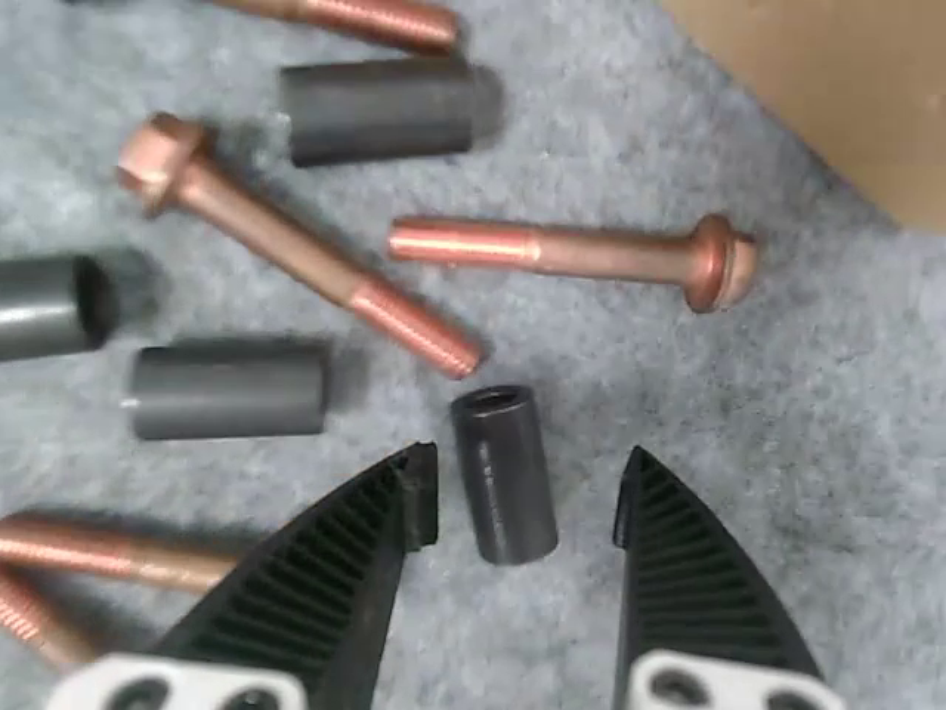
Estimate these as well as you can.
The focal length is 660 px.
Based on the photo, the length of the sleeve is estimated at 0.037 meters.
Side to side, the width of the sleeve is about 0.018 meters.
The distance from the camera to the sleeve comes out to 0.134 meters.
Looking through the camera, the copper bolt is about 0.137 meters away.
